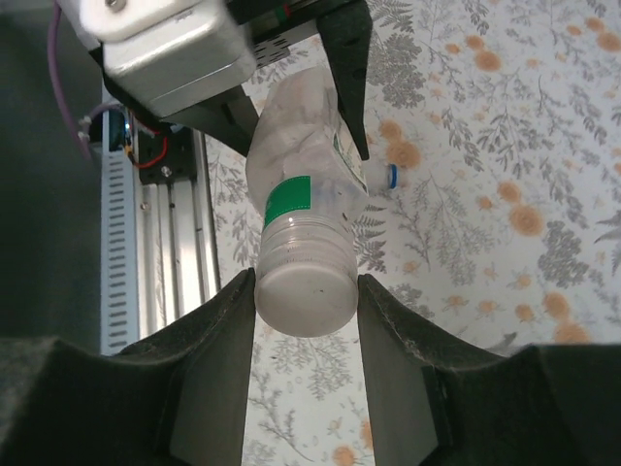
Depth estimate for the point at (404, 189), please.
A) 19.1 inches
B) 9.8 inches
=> A)
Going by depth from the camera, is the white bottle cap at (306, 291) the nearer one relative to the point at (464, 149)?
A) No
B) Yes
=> B)
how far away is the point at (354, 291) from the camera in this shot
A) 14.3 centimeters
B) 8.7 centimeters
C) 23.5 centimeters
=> A)
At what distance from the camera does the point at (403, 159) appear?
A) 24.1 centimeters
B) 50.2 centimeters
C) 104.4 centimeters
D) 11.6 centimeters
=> B)
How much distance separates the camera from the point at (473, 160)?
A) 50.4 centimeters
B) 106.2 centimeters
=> A)
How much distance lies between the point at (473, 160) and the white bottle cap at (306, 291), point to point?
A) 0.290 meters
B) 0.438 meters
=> B)
